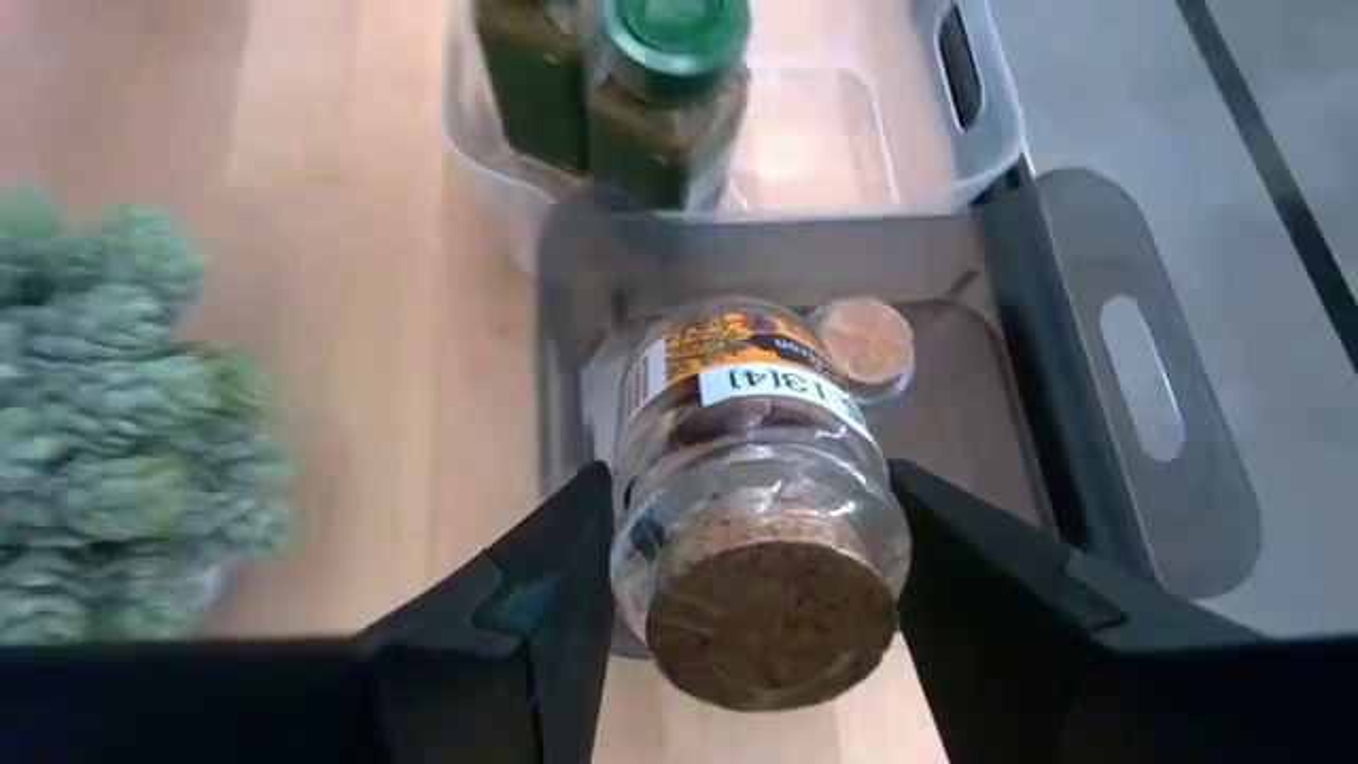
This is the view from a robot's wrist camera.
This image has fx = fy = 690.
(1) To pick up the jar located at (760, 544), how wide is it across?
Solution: 3.6 cm
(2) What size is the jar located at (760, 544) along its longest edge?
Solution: 6.5 cm
